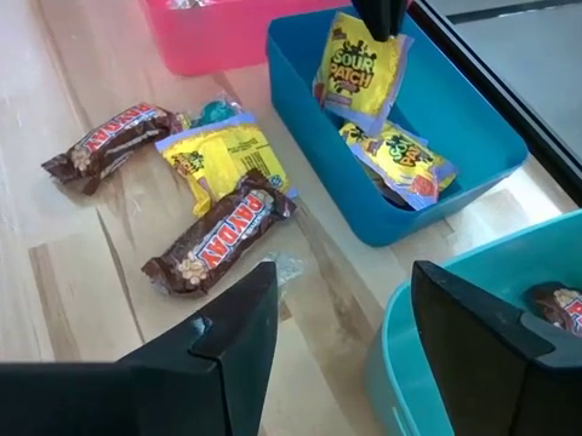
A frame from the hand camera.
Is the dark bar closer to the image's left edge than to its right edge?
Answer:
no
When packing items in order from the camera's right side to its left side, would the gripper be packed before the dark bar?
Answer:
no
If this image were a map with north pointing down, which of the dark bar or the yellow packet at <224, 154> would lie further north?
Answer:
the dark bar
